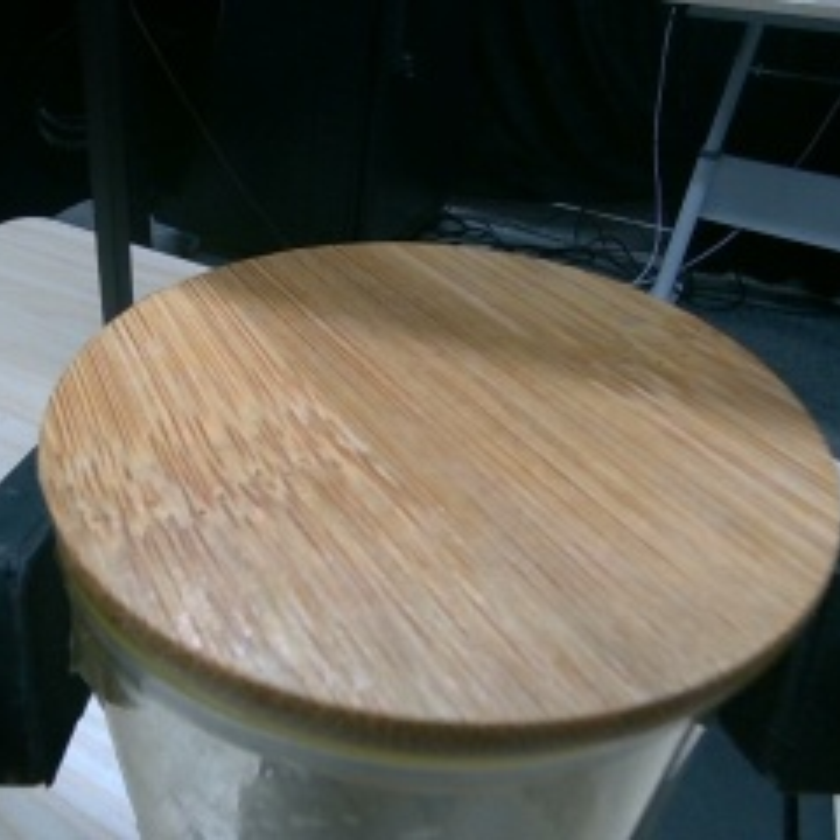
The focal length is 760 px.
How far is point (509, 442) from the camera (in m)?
0.072
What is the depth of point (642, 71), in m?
1.779
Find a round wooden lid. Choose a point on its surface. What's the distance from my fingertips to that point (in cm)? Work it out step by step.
Where the fingertips would meet: at (370, 463), depth: about 11.2 cm
Round wooden lid: at (442, 491), depth: about 6.6 cm
Forward = object depth - fingertip depth = 6.6 - 11.2 = -4.6 cm
Right of the fingertips: about 0.3 cm
Down from the fingertips: about 0.0 cm
Total distance = sqrt(forward^2 + right^2 + down^2) = sqrt((-4.6)^2 + 0.3^2 + 0.0^2) = 4.6 cm
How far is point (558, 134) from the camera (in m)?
1.985
